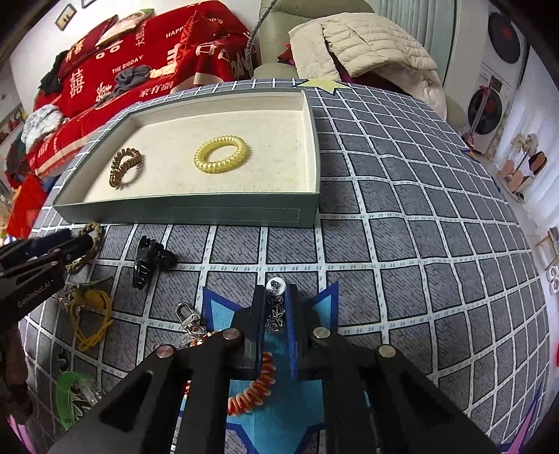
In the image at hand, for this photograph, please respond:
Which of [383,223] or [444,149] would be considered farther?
[444,149]

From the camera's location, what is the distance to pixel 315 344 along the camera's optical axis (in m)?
0.073

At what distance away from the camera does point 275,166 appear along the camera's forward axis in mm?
194

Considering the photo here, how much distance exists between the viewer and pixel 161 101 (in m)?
0.350

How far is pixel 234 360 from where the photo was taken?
0.067 meters

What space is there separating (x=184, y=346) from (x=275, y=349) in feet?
0.185

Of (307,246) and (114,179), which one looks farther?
(114,179)

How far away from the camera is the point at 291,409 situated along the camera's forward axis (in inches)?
3.62

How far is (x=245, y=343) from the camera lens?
0.075 m

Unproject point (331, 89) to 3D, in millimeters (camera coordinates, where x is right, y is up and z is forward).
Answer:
(110, 286, 328)

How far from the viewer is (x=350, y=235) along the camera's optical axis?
0.152m

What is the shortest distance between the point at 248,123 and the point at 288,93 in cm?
7.4

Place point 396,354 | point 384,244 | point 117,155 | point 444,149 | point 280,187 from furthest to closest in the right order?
point 444,149, point 117,155, point 280,187, point 384,244, point 396,354

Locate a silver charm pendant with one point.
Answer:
(274, 323)

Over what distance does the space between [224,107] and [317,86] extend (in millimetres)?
203

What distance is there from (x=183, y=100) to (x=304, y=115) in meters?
0.183

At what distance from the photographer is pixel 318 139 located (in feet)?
0.730

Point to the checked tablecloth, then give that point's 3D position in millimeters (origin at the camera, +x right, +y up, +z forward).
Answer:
(419, 244), at (118, -5, 145)

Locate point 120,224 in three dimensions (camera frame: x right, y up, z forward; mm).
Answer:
(-147, 13, 168)
